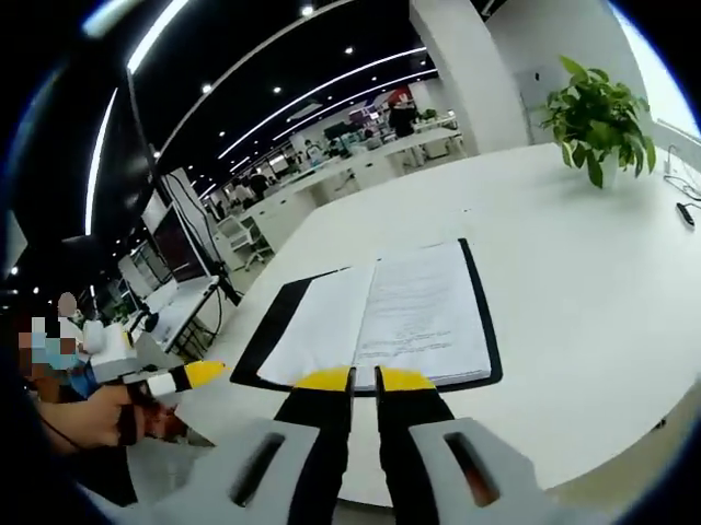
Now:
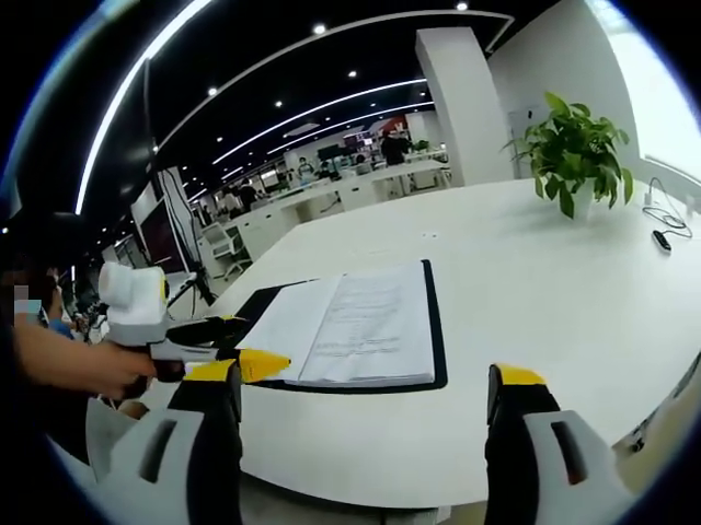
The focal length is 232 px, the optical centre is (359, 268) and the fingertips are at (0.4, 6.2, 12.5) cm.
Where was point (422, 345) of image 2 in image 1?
[475, 337]
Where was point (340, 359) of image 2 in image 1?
[389, 359]
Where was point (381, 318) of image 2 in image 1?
[427, 309]
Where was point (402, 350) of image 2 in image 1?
[455, 344]
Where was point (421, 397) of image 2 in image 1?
[479, 394]
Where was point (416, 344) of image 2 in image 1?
[469, 336]
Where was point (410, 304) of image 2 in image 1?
[455, 291]
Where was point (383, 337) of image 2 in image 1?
[433, 331]
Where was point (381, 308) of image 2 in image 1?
[425, 298]
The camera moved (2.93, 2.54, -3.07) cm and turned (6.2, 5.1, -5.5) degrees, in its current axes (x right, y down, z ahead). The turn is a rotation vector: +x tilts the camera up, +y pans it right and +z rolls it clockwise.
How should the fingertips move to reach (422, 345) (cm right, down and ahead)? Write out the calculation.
Same point in image 1: (475, 337)
Lens distortion: too large to triangulate
Estimated depth ≈ 28.6 cm
Right of the camera ≈ 8.2 cm
Down from the camera ≈ 10.1 cm
From the fingertips = (right, down, depth) - fingertips = (8.2, 10.1, 28.6) - (0.4, 6.2, 12.5) = (7.8, 3.9, 16.1) cm
Between the fingers? no
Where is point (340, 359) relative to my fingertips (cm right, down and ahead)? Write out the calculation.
Same point in image 1: (389, 359)
Lens distortion: small
Without the rotation = (389, 359) rotated by (-6.2, -5.1, 5.5) degrees = (359, 390)
Disparity in y = 390 - 359 = 31 px
Pixels from centre = 390 - 268 = 122 px
Depth = (focal length * move down - pixels from centre * move ahead) / disparity = (232 * 2.54 - 122 * (-3.07)) / 31 = (589.28 - (-374.54)) / 31 = 963.82 / 31 = 31.1 cm
Right of the camera ≈ -2.8 cm
Down from the camera ≈ 12.9 cm
From the fingertips = (right, down, depth) - fingertips = (-2.8, 12.9, 31.1) - (0.4, 6.2, 12.5) = (-3.2, 6.7, 18.6) cm
Between the fingers? no
